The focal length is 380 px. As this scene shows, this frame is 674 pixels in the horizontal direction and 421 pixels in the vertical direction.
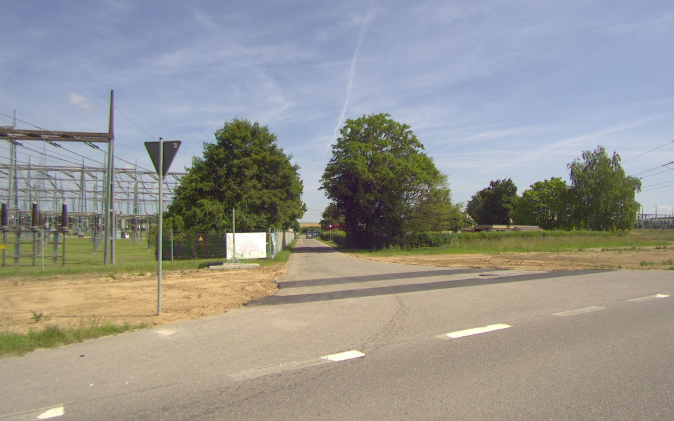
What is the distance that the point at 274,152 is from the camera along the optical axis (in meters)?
38.8

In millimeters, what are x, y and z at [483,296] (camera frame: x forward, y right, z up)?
(8653, 3269, -1859)

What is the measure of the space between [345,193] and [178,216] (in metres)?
16.8

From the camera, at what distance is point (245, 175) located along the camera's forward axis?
36.8 metres

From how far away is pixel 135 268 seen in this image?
60.4ft

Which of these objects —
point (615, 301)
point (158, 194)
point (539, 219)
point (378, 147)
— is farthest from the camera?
point (539, 219)

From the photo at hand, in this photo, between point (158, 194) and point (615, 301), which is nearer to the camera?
point (158, 194)

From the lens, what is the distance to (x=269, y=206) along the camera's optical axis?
35324 millimetres

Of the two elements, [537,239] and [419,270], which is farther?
[537,239]

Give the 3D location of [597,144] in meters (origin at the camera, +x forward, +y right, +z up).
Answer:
(73.35, 48.64, 11.76)

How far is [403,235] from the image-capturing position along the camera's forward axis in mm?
43492

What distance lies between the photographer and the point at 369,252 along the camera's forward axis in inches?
1246

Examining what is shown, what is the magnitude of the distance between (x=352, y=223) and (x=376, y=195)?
14.6ft

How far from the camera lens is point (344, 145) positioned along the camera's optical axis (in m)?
40.4

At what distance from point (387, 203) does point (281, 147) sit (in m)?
13.0

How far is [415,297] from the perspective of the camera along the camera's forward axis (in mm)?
8789

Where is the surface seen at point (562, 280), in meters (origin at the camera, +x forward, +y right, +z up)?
(11.78, 6.81, -2.06)

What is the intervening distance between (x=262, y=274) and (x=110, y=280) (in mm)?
5560

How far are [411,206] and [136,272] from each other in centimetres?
2906

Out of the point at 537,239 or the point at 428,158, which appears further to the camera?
the point at 537,239

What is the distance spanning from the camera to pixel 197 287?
11431 millimetres

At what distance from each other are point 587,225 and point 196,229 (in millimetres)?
68775

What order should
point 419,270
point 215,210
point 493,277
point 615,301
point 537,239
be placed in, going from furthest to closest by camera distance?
point 537,239
point 215,210
point 419,270
point 493,277
point 615,301
